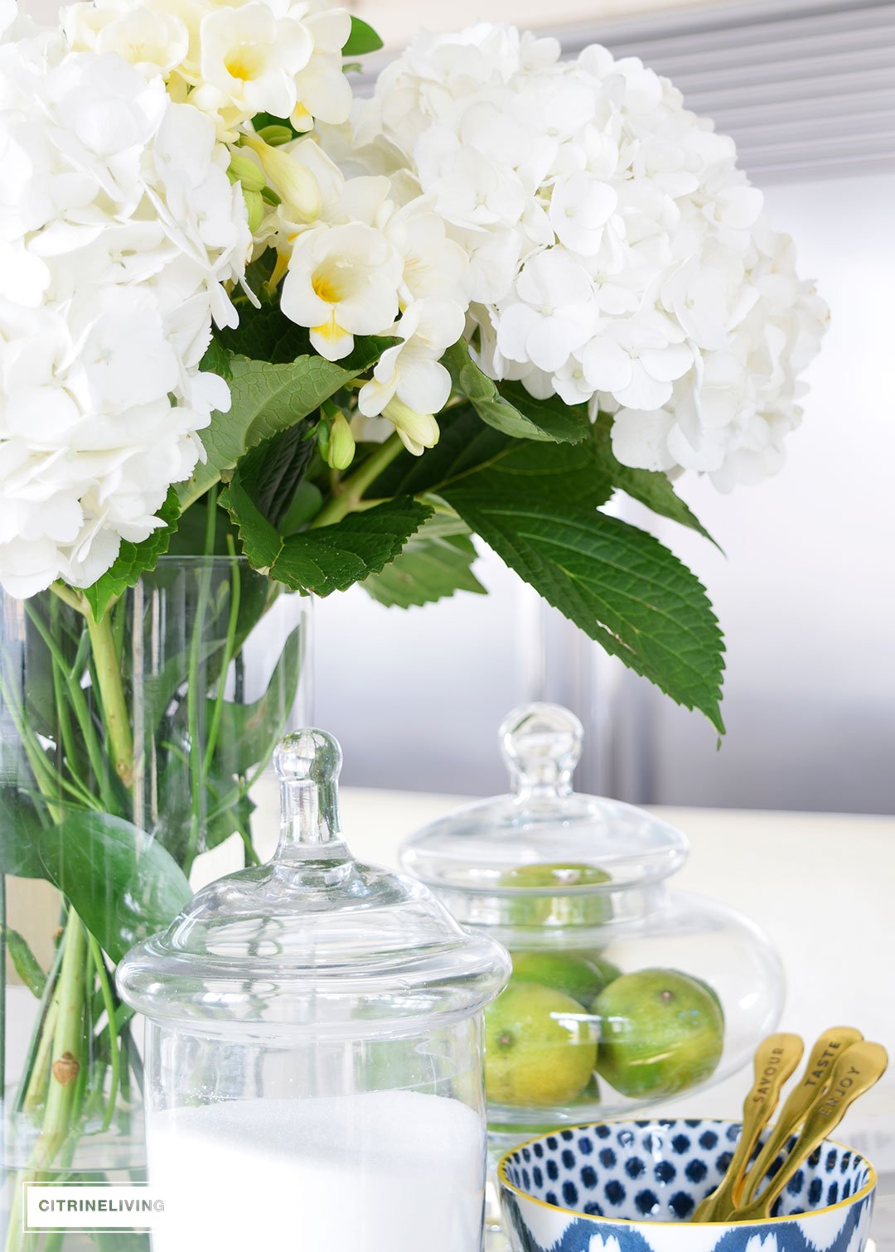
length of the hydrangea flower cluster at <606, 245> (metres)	0.202
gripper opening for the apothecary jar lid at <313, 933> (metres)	0.119
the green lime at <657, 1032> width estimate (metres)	0.052
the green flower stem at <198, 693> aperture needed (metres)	0.006
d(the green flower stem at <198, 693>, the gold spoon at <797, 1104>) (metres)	0.270
